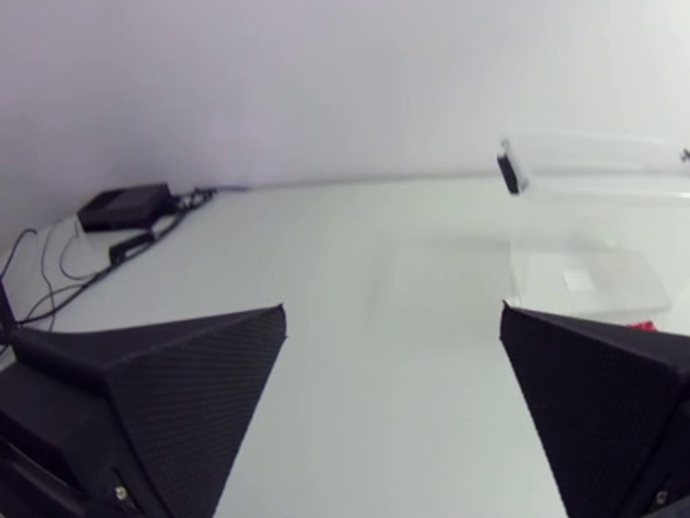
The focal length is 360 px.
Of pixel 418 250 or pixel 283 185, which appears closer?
pixel 418 250

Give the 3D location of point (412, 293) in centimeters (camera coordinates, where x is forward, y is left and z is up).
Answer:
(46.3, -8.6, -4.5)

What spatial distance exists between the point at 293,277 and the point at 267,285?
0.04m

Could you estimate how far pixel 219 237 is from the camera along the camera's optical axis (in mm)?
644

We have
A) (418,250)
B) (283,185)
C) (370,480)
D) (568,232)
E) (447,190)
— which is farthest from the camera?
(283,185)

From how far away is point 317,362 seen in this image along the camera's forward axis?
39.2 cm

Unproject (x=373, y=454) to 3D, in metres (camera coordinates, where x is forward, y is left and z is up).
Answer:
(0.295, -0.021, -0.177)

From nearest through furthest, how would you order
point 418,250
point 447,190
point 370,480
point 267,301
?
1. point 370,480
2. point 267,301
3. point 418,250
4. point 447,190

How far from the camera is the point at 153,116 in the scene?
70.8cm

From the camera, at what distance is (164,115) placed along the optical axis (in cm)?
70.4

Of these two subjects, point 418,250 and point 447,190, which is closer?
point 418,250

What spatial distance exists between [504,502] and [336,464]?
14.8 centimetres

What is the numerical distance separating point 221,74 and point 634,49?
88.2cm

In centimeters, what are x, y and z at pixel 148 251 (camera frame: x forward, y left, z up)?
(63.6, 38.2, 0.5)

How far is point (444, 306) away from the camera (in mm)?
435

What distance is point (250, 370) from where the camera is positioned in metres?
0.09

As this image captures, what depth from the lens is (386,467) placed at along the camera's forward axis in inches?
11.09

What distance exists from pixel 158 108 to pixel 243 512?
0.78 meters

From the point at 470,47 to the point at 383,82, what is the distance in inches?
7.15

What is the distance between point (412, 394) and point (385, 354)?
6.1 cm

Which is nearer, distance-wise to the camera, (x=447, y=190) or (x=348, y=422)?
(x=348, y=422)

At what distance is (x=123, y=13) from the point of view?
1.813 ft

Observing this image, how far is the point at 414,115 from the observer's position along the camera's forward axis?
66.3 cm
